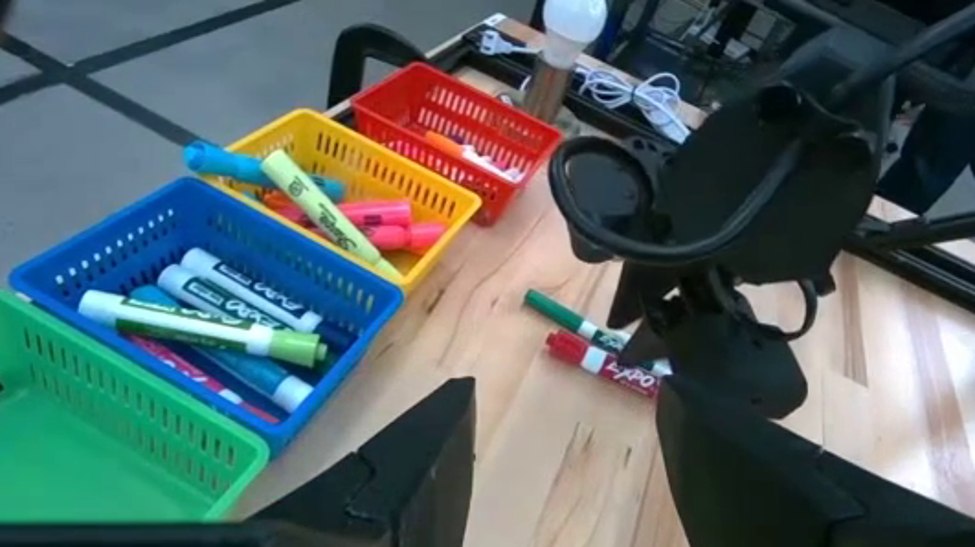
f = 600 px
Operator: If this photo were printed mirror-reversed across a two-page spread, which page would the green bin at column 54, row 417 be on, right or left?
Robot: Right.
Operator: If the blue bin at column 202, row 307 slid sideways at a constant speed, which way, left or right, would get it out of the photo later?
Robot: Right.
